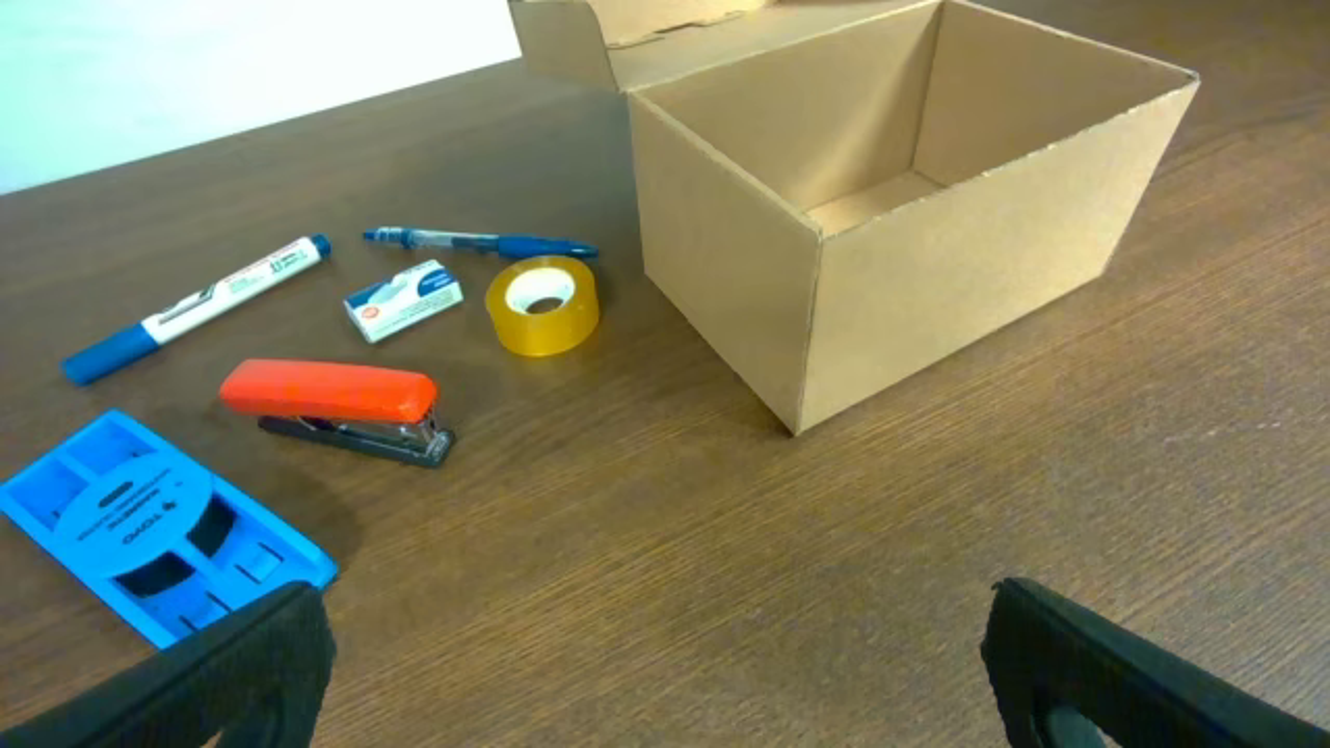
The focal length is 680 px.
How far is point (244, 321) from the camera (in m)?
0.358
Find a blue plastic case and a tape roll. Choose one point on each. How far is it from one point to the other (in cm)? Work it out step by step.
Blue plastic case: at (163, 539), depth ≈ 23.6 cm
Tape roll: at (543, 302), depth ≈ 33.0 cm
Offset in the image plane ≈ 15.1 cm
Depth offset = 33.0 - 23.6 = 9.4 cm
Distance = √(offset in the image plane² + depth offset²) = √(15.1² + 9.4²) = 17.8 cm
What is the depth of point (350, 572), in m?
0.252
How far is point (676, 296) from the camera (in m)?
0.338
